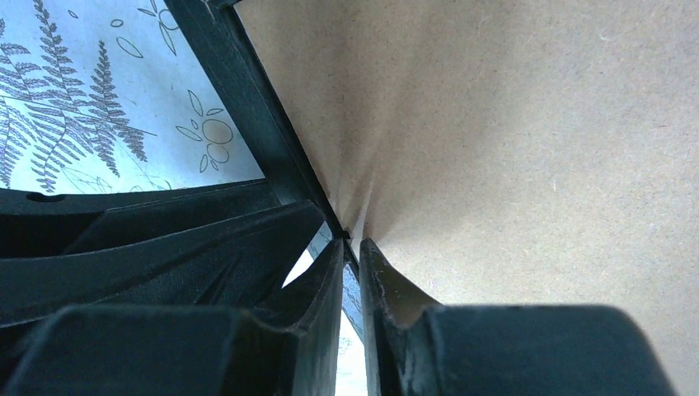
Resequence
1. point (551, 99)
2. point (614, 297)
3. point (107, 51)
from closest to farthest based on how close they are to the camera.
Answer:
1. point (551, 99)
2. point (107, 51)
3. point (614, 297)

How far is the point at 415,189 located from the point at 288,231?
0.05 m

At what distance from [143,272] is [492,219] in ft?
0.38

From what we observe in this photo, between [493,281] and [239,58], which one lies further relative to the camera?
[493,281]

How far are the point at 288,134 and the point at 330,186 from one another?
26 millimetres

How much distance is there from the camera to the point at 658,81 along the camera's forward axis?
0.331ft

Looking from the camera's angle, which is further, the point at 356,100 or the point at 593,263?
the point at 593,263

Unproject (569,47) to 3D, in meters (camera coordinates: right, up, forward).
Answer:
(0.061, 0.043, 0.099)

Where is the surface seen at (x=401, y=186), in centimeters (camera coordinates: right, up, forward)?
(1.8, 0.6, 13.4)

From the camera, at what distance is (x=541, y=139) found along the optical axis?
0.12 m

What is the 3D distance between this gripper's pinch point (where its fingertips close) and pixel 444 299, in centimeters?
5.4

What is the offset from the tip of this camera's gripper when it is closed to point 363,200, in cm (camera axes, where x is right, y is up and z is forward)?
(0.5, 1.9, -0.9)

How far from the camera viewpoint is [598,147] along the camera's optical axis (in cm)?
11.4

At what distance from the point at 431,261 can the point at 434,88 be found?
75mm

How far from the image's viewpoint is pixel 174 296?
0.10 meters

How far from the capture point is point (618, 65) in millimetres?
100

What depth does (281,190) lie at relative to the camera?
0.449 feet

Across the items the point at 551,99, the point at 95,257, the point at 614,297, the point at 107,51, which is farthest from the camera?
the point at 614,297

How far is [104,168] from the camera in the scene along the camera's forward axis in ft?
0.53

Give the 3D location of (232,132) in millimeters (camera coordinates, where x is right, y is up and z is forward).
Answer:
(-48, 28, 142)

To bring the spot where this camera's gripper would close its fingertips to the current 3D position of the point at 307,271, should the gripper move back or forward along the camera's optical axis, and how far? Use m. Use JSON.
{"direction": "back", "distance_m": 0.045}

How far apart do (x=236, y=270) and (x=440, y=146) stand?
79 mm

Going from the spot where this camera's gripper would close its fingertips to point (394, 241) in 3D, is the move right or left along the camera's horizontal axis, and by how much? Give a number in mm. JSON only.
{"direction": "right", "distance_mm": 18}

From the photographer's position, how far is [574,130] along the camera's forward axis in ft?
0.37

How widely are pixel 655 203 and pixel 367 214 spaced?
102 mm

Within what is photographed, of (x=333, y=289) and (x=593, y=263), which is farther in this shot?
(x=593, y=263)

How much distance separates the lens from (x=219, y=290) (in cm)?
11.1
